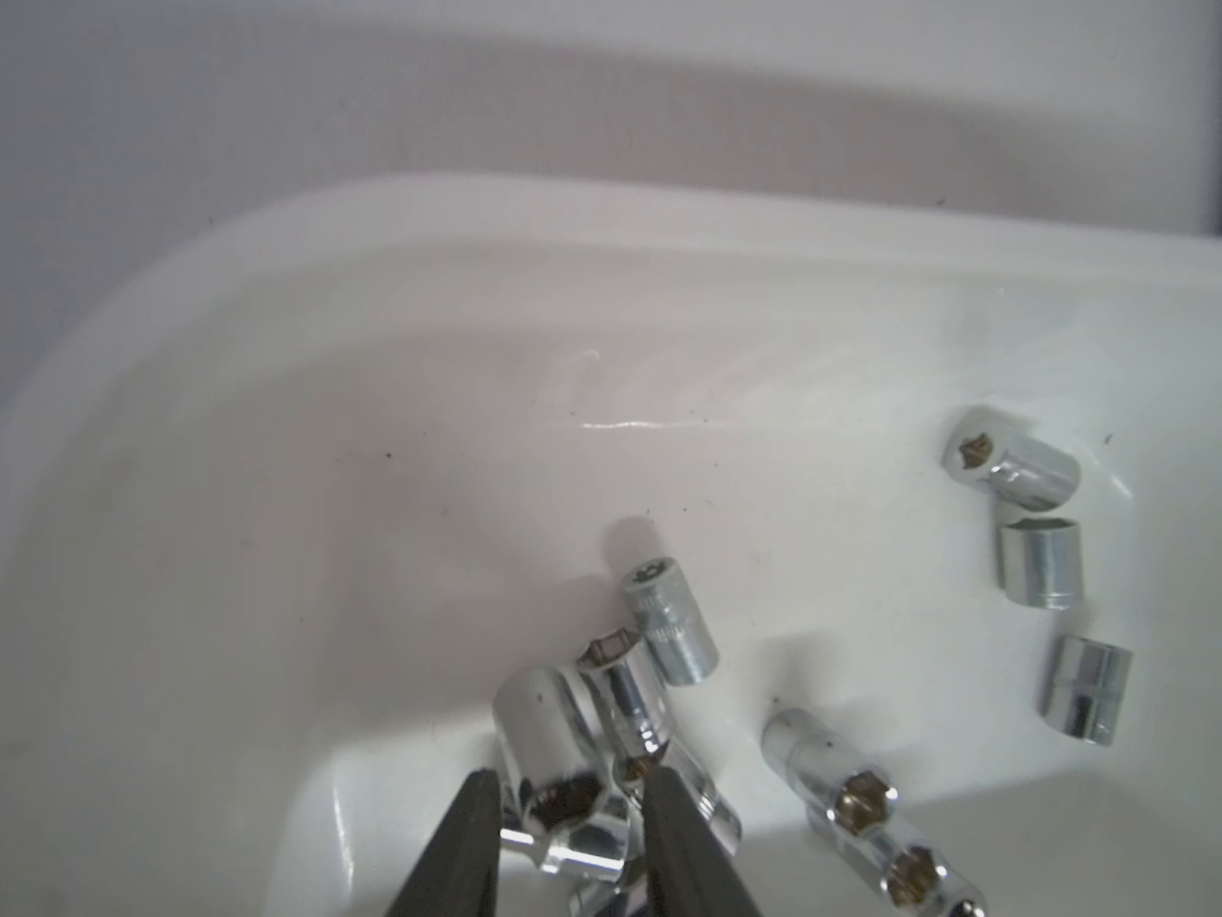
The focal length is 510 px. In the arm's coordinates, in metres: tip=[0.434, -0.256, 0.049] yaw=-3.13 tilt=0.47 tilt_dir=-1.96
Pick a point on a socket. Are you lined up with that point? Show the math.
Socket: pixel (547, 747)
Where the gripper would land: (522, 728)
Gap right in the picture ≈ 0.005 m
Gap up in the picture ≈ -0.002 m
Picture right, in the arm's axes = (cos(yaw), sin(yaw)) = (cos(-3.13), sin(-3.13)) = (-1.000, -0.012)
Picture up, in the arm's axes = (-sin(yaw), cos(yaw)) = (0.012, -1.000)
Move = gap right × picture right + gap up × picture up = 0.005 × (-1.000, -0.012) + (-0.002) × (0.012, -1.000) = (-0.005, 0.002) m
New position = tip + move = (0.434, -0.256) + (-0.005, 0.002) = (0.429, -0.254) m
Length of the move = √((-0.005)² + 0.002²) = 0.005 m
Lined up (within 0.02 m)? 0.005 < 0.02, so yes
